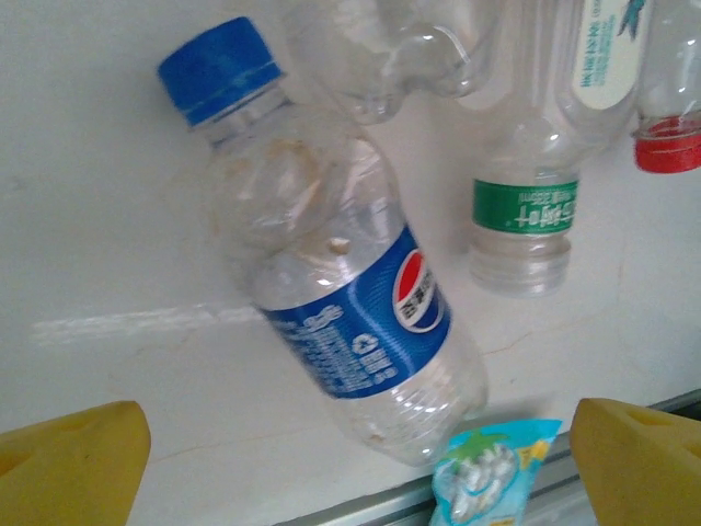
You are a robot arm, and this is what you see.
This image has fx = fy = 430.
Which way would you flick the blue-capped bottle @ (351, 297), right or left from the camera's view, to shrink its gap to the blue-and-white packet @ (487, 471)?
Right.
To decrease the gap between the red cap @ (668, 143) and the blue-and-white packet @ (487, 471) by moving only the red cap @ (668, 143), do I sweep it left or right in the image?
Left.
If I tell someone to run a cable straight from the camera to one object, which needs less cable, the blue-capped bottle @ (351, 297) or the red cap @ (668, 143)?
The blue-capped bottle.
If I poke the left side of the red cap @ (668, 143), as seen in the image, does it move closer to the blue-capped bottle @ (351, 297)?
No.
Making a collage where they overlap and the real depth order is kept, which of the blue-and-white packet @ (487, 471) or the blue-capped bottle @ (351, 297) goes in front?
The blue-capped bottle.
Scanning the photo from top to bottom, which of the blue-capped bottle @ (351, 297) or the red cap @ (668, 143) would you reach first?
The red cap.
